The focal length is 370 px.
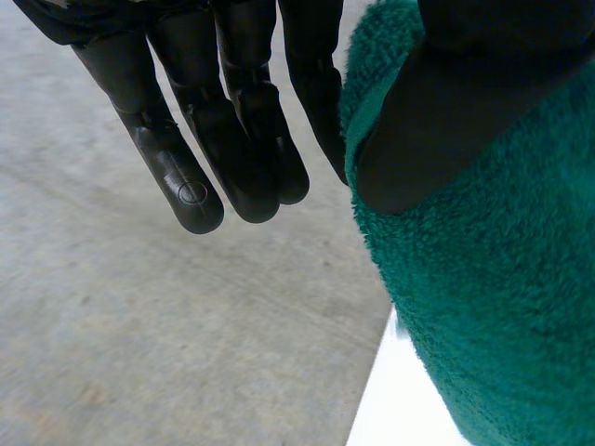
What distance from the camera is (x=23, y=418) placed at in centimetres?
51.8

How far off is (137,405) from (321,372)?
29.9 cm

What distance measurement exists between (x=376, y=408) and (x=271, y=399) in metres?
0.172

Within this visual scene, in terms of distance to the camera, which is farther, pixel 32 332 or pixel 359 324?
pixel 359 324

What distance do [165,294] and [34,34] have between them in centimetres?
53.5

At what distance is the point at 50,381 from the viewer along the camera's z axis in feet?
1.760

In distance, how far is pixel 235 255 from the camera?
65.1 cm

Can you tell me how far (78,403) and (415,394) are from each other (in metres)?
0.490

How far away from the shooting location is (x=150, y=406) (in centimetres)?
55.9

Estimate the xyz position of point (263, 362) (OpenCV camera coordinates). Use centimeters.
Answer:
(-5.9, 23.2, 61.7)

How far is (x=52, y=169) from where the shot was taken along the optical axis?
61.1 cm

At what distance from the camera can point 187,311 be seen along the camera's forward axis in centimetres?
60.8

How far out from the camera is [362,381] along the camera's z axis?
0.650m

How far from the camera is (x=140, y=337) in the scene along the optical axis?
580 mm

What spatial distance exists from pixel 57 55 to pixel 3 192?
0.273 m

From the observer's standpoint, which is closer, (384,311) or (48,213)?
(48,213)

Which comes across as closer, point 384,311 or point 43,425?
point 43,425

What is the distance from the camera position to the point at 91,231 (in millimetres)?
602

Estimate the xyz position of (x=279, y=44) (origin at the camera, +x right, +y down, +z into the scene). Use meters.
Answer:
(-0.041, -0.395, 0.787)

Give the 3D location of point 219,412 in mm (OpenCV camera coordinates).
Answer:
(-126, 299, 582)

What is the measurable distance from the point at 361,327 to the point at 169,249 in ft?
1.219
